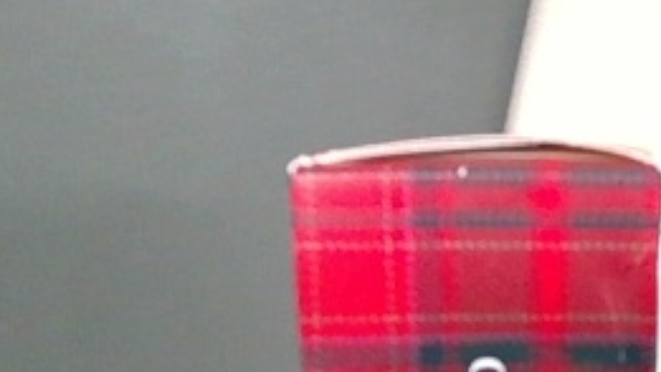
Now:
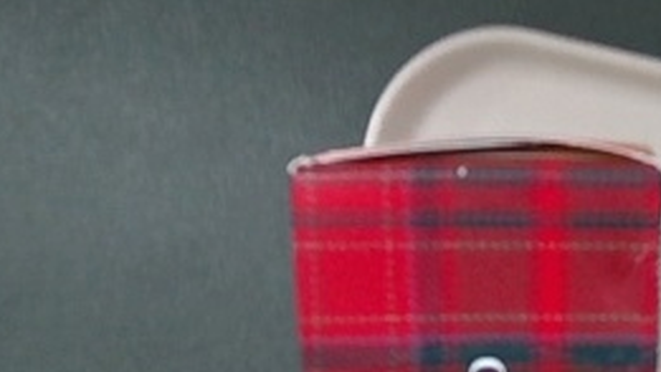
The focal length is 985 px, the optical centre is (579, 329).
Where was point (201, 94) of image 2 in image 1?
out of view
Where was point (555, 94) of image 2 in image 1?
out of view
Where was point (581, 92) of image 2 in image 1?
out of view
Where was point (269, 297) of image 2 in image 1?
out of view
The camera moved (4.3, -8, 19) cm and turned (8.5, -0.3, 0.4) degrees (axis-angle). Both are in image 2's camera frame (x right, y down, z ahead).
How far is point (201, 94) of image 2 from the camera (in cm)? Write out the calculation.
Same point in image 1: out of view, so can't triangulate
Depth by eye ≈ 24.8 cm
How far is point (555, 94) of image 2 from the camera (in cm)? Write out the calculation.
Same point in image 1: out of view, so can't triangulate
Depth by eye ≈ 25.2 cm
